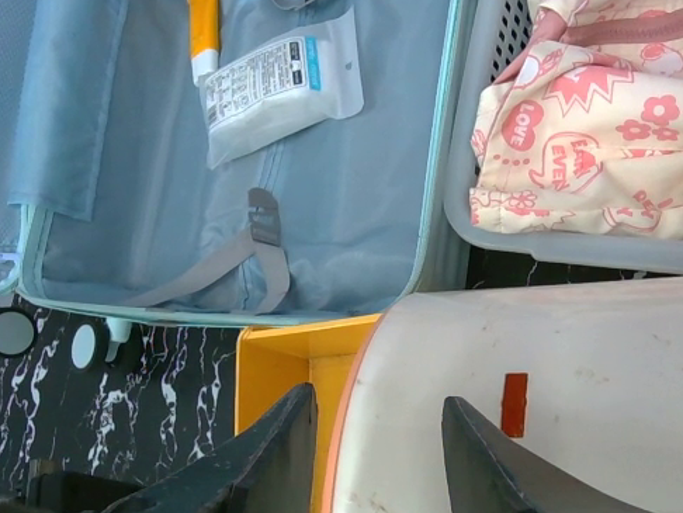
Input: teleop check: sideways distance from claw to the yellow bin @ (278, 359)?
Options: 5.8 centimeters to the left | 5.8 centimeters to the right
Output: 5.8 centimeters to the left
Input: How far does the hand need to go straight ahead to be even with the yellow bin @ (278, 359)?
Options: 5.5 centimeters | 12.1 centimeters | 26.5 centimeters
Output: 12.1 centimeters
